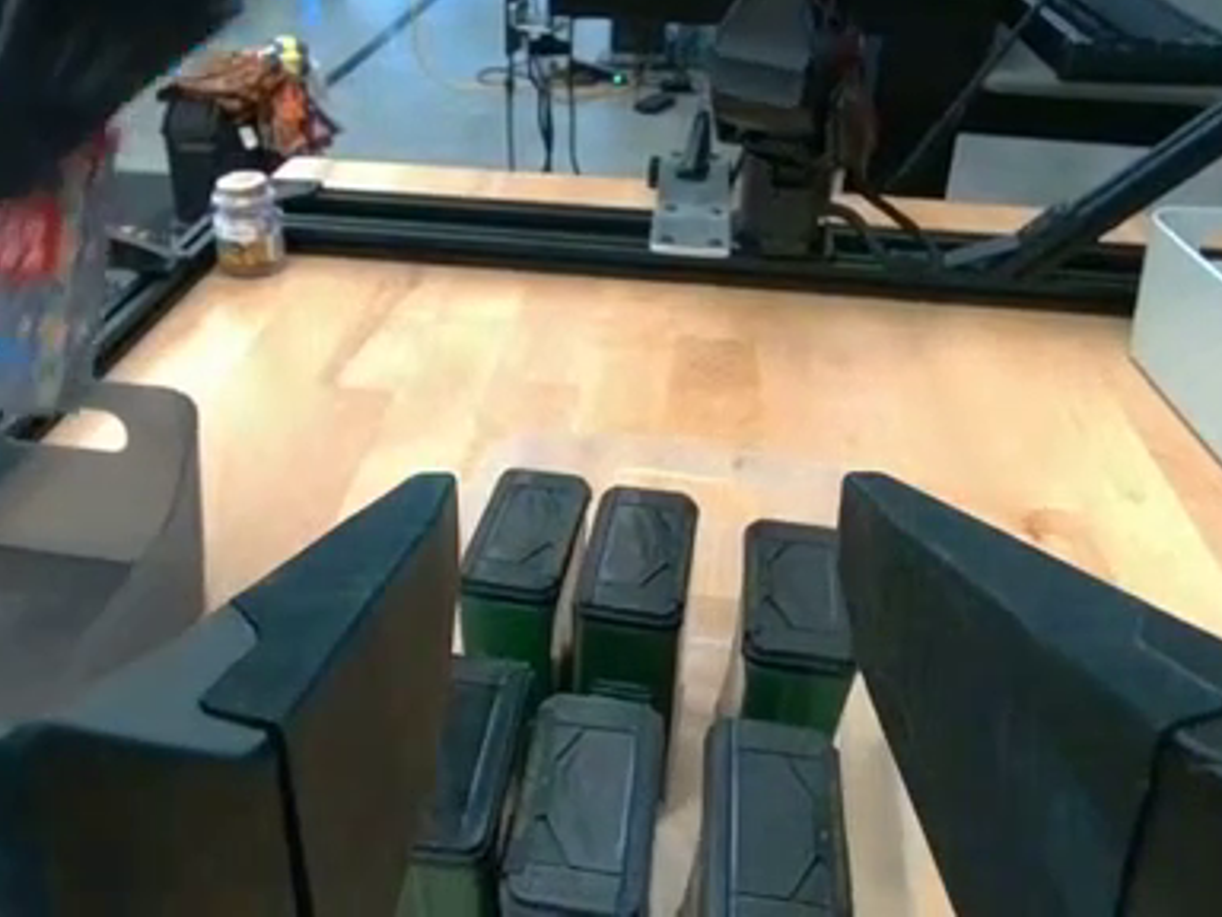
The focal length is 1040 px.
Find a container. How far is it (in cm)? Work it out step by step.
Pixel: (577, 864)
Endpoints: (519, 803), (655, 818)
Apparent size = sqrt((655 - 519)^2 + (818 - 803)^2) = 137 px
Physical size: about 3.0 cm
Distance = focal length * physical size / apparent size = 1040 * 3.0 / 137 = 22.8 cm
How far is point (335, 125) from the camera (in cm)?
307.8
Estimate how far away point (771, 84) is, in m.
0.58
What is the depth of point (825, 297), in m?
0.64
